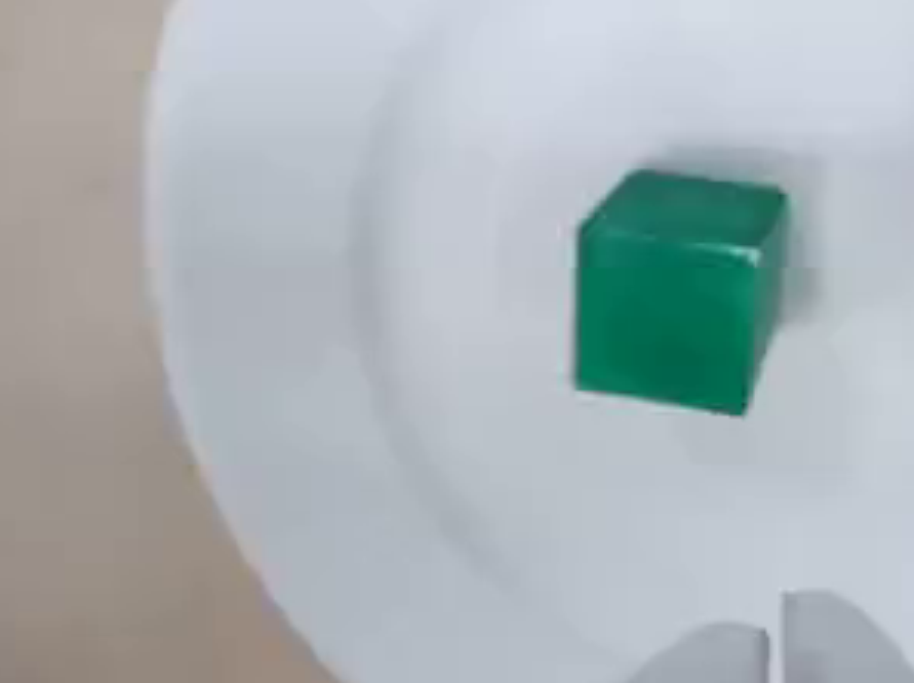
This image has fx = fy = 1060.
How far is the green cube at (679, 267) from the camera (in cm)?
10.9
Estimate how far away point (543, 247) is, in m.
0.12
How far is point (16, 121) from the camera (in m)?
0.14
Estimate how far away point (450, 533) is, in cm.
13.6
